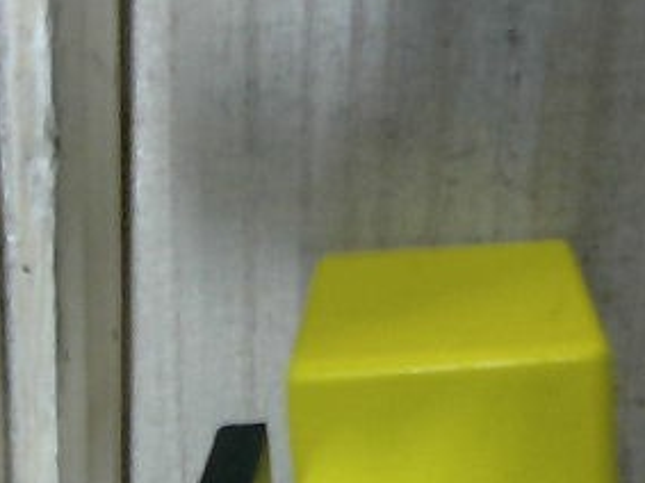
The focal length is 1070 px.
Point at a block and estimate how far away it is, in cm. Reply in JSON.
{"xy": [450, 399], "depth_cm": 15.8}
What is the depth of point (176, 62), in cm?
19.8
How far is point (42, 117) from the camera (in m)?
0.161
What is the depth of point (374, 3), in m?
0.193
